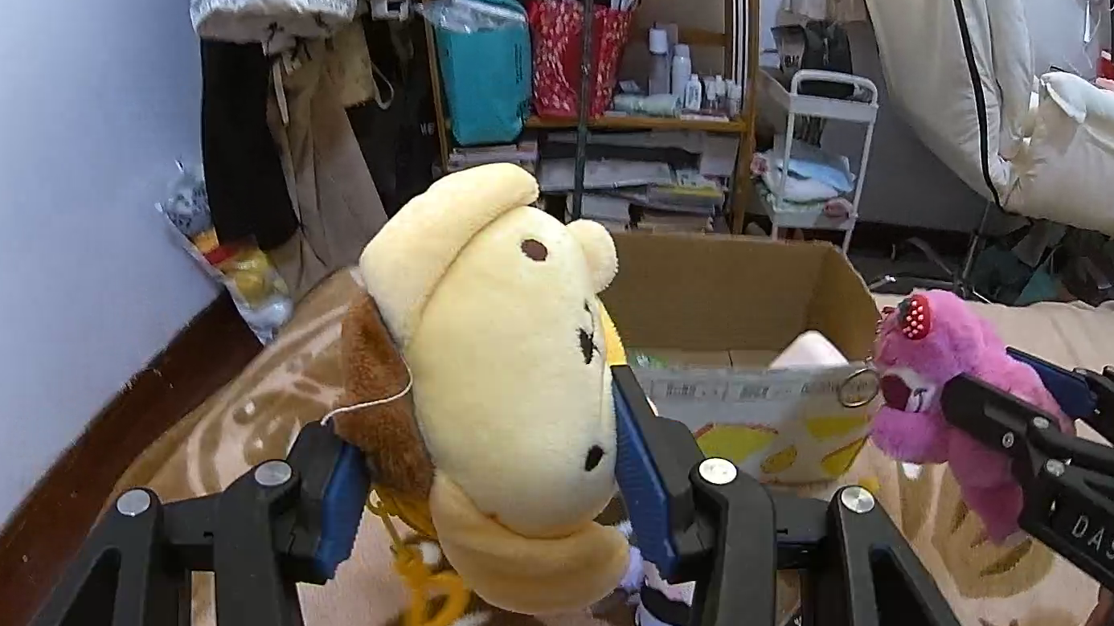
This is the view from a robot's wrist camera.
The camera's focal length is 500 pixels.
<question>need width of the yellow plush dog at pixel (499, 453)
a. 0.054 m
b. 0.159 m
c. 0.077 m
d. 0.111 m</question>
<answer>a</answer>
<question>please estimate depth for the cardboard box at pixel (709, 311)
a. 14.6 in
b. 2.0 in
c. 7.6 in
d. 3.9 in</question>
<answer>a</answer>
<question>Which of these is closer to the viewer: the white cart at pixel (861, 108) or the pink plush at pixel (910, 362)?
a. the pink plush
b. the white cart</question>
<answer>a</answer>
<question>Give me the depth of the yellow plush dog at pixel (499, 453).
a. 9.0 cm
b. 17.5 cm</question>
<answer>a</answer>
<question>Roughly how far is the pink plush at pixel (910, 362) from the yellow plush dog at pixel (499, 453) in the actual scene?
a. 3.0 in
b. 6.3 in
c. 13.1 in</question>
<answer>b</answer>
